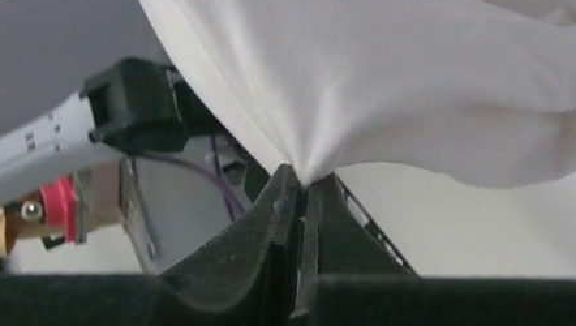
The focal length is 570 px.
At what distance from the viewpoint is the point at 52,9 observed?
76.4 centimetres

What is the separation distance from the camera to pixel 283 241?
93mm

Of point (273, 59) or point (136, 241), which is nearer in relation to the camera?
point (273, 59)

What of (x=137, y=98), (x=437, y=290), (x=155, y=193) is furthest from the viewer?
(x=155, y=193)

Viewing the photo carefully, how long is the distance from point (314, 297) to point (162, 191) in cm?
91.4

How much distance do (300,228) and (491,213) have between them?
0.875 ft

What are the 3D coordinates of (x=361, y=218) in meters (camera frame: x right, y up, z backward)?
(0.060, -0.044, -0.462)

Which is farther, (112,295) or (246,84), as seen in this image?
(246,84)

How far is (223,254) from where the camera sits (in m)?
0.087

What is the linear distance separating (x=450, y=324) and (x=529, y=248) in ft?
1.037

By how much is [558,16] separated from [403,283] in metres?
0.284

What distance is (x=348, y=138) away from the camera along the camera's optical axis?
0.143m

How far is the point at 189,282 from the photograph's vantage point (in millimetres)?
72

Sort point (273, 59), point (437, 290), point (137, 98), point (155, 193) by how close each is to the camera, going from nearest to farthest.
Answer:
1. point (437, 290)
2. point (273, 59)
3. point (137, 98)
4. point (155, 193)

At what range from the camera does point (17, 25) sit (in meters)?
0.756

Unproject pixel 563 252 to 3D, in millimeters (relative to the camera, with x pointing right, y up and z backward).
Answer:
(148, -48, -299)

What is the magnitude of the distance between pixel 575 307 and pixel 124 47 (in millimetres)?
878

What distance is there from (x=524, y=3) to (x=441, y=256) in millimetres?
179

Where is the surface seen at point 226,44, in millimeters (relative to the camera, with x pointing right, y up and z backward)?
(-18, 34, -163)

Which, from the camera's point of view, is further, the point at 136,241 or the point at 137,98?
the point at 136,241

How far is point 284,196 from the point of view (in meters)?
0.116

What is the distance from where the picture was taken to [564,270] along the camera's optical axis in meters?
0.301

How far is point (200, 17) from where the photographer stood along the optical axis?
165mm
